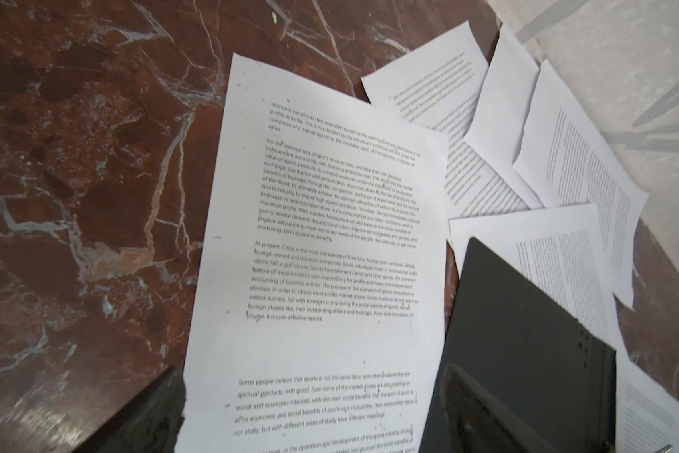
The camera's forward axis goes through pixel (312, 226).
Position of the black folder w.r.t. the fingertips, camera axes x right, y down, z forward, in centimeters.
[21.6, 7.5, 18.1]

